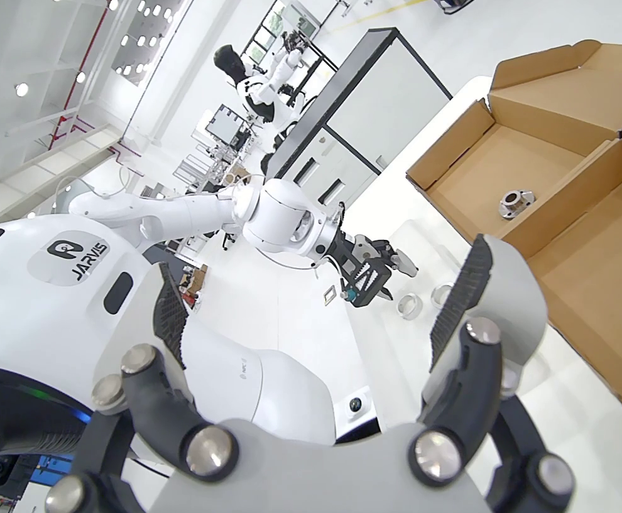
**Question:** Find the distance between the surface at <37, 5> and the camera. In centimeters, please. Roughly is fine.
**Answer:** Around 339 cm

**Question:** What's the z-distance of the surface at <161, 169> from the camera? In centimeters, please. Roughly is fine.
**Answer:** Around 564 cm

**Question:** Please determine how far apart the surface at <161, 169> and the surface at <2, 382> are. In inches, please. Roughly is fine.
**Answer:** Around 243 in

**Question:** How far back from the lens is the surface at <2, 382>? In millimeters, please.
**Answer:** Around 282 mm

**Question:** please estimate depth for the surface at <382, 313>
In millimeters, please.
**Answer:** Around 608 mm

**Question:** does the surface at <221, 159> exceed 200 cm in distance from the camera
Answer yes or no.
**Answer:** Yes

